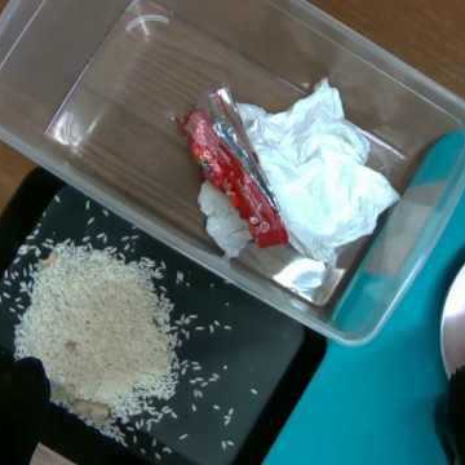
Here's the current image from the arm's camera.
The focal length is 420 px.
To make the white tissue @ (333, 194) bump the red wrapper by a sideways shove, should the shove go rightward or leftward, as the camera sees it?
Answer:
Leftward.
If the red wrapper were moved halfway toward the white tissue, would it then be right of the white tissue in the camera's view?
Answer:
No.
